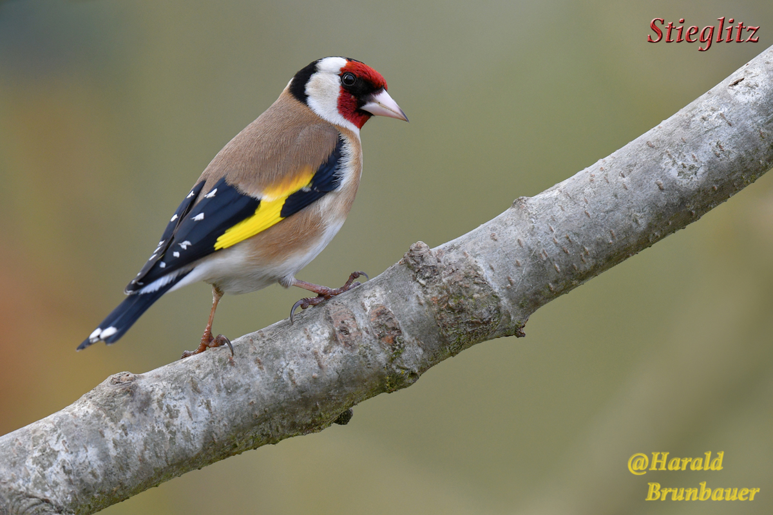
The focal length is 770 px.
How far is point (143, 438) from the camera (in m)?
0.176
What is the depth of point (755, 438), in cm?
26.6
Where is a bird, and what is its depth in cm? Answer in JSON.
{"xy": [265, 197], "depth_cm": 21.4}
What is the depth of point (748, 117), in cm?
17.4
